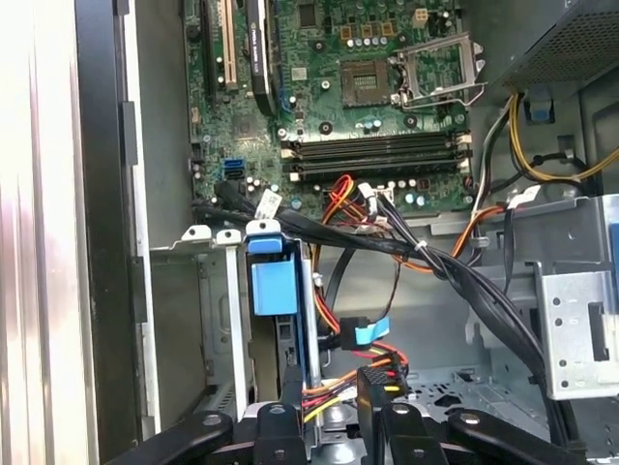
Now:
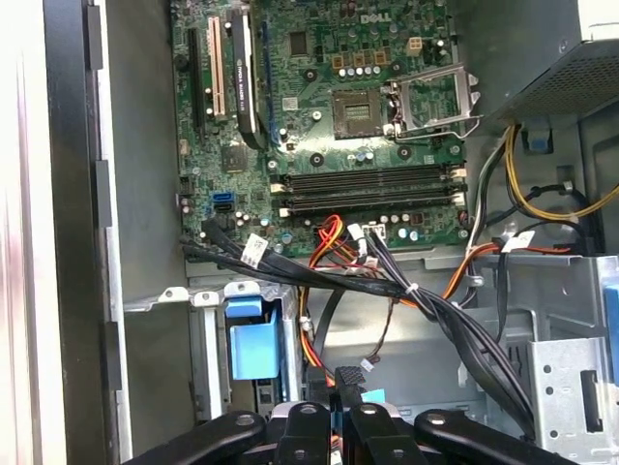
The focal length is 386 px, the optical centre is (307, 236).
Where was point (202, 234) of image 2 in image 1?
[214, 200]
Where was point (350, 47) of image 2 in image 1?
[358, 19]
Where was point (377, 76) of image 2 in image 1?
[384, 47]
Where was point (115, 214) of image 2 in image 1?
[141, 155]
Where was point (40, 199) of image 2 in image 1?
[51, 168]
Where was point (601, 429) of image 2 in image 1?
[607, 358]
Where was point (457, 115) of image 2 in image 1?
[463, 83]
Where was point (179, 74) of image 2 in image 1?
[190, 44]
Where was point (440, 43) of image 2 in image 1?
[445, 14]
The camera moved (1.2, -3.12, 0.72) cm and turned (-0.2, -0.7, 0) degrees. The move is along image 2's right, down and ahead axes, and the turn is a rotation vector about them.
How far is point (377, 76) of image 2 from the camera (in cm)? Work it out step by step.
Same point in image 1: (384, 47)
Lens distortion: small
With the camera's turn undone = (384, 47) rotated by (0.2, 0.7, 0) degrees = (389, 45)
Parallax in y = 45 - 76 = -31 px
Pixels from centre = 45 - 236 = -191 px
Depth = (focal length · move down - pixels from centre · move ahead) / parallax = (386 · (-3.12) - (-191) · 0.72) / (-31) = (-1204.32 - (-137.52)) / (-31) = -1066.8 / (-31) = 34.4 cm
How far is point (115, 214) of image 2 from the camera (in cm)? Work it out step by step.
Same point in image 1: (141, 155)
Lens distortion: small
With the camera's turn undone = (141, 155) rotated by (0.2, 0.7, 0) degrees = (146, 154)
Parallax in y = 154 - 214 = -60 px
Pixels from centre = 154 - 236 = -82 px
Depth = (focal length · move down - pixels from centre · move ahead) / parallax = (386 · (-3.12) - (-82) · 0.72) / (-60) = (-1204.32 - (-59.04)) / (-60) = -1145.28 / (-60) = 19.1 cm
